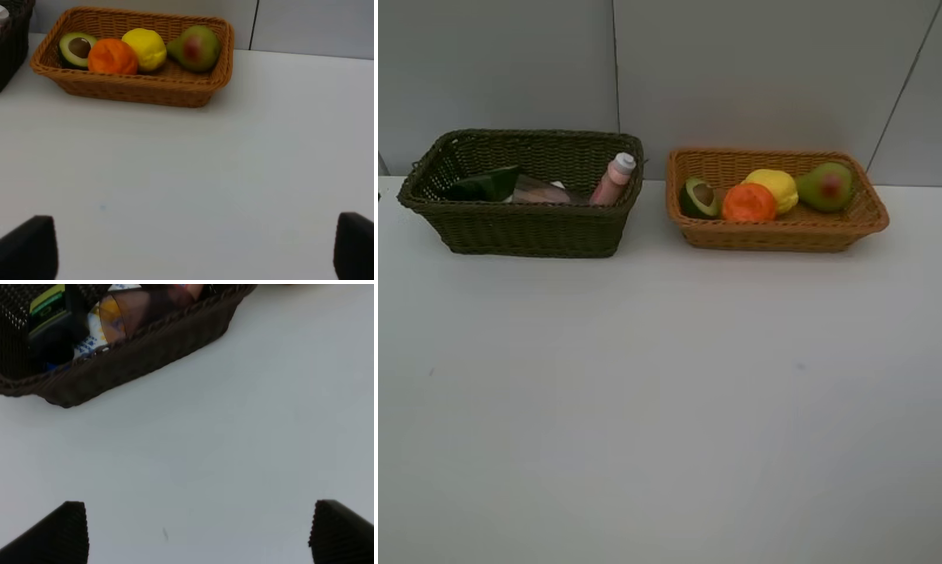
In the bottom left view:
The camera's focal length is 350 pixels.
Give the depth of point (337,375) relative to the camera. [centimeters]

43.8 cm, roughly.

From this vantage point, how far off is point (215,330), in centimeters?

Somewhere near 41.7 cm.

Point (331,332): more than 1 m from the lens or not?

no

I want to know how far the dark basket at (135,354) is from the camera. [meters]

Somewhere near 0.372 m.

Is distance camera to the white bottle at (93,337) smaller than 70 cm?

yes

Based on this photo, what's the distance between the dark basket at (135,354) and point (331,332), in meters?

Approximately 0.260 m.

